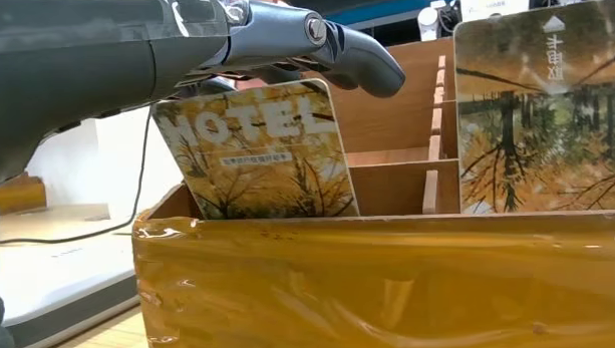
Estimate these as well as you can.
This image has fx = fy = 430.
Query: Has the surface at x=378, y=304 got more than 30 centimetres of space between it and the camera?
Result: no
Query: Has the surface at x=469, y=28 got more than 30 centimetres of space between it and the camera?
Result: no
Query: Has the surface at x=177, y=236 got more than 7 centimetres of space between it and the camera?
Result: yes
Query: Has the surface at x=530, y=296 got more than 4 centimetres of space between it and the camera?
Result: yes
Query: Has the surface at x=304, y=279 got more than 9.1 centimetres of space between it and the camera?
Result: yes
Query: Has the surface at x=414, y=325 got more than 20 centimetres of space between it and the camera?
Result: no
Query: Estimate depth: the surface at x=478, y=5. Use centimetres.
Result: around 179.4 centimetres
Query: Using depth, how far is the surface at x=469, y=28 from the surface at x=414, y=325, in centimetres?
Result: around 8.7 centimetres
